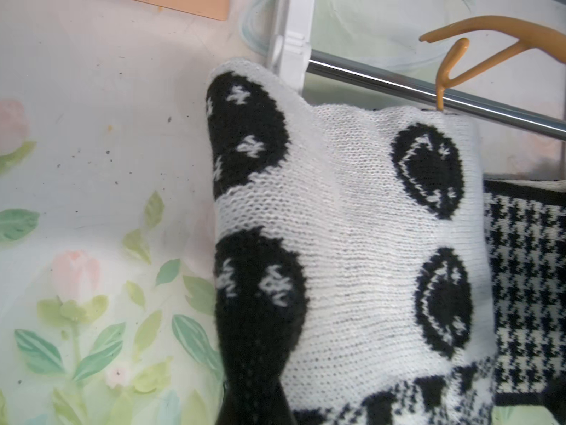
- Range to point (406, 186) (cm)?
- 17.0 cm.
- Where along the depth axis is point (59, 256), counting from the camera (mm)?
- 180 mm.
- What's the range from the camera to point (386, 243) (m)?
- 0.151 m.
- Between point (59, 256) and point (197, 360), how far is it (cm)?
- 14.6 cm.
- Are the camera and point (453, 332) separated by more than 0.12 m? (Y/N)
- Y.
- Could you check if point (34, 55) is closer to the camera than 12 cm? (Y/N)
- N.
